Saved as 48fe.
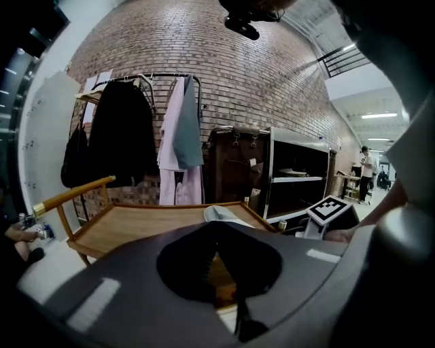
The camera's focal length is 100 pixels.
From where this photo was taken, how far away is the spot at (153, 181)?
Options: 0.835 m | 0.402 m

0.835 m

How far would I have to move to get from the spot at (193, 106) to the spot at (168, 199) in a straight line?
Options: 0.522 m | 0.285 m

0.522 m

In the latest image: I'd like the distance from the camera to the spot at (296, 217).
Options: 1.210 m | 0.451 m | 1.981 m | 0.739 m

0.739 m

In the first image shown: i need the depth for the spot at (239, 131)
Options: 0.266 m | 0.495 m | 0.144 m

0.495 m

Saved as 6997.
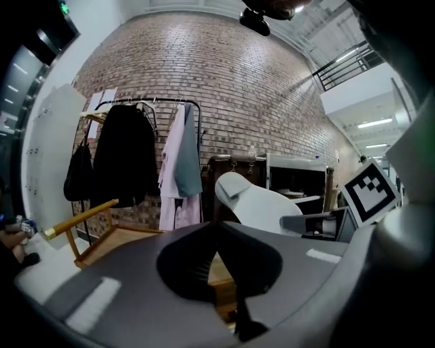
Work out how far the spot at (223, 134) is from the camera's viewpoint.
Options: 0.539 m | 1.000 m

1.000 m

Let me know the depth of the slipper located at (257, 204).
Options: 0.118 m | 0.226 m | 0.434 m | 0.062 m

0.226 m

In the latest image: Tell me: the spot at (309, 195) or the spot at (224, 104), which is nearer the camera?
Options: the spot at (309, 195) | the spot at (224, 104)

the spot at (309, 195)

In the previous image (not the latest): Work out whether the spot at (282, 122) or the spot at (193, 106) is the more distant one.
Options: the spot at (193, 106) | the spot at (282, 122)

the spot at (282, 122)

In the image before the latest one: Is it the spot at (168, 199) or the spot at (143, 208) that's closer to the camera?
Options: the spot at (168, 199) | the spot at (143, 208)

the spot at (143, 208)

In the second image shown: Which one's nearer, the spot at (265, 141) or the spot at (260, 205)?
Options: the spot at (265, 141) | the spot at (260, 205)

the spot at (260, 205)

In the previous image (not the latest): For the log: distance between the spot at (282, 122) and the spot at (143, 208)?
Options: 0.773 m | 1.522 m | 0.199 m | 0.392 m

1.522 m

